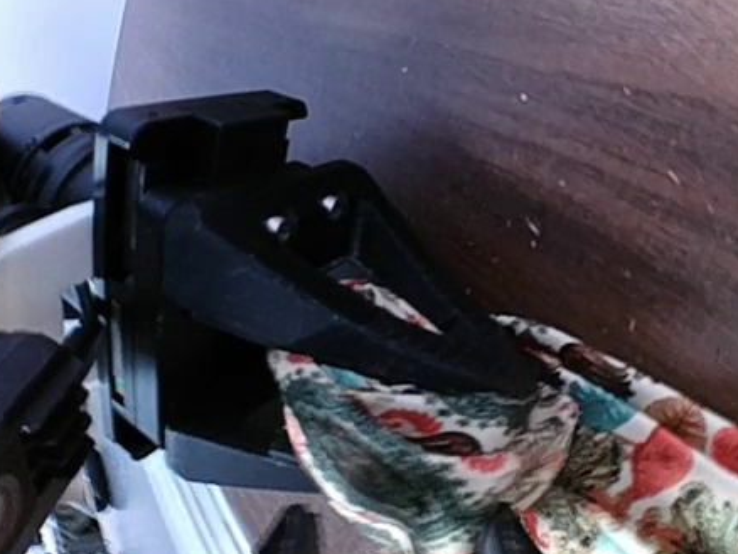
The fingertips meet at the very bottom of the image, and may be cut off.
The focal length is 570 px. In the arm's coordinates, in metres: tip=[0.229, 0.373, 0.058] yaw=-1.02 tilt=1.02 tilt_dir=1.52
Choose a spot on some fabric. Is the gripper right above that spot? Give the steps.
Fabric: at (671, 517)
Where the gripper would land: (399, 529)
Offset right in the picture ~ 0.033 m
Offset up in the picture ~ -0.002 m
Picture right, in the arm's axes = (cos(yaw), sin(yaw)) = (cos(-1.02), sin(-1.02)) = (0.523, -0.852)
Picture up, in the arm's axes = (-sin(yaw), cos(yaw)) = (0.852, 0.523)
Move = offset right * picture right + offset up * picture up = 0.033 * (0.523, -0.852) + (-0.002) * (0.852, 0.523) = (0.016, -0.029) m
Target = tip + move = (0.229, 0.373) + (0.016, -0.029) = (0.245, 0.344) m
Length of the move = sqrt(0.016**2 + (-0.029)**2) = 0.033 m
Lined up (within 0.02 m)? 0.033 >= 0.02, so no
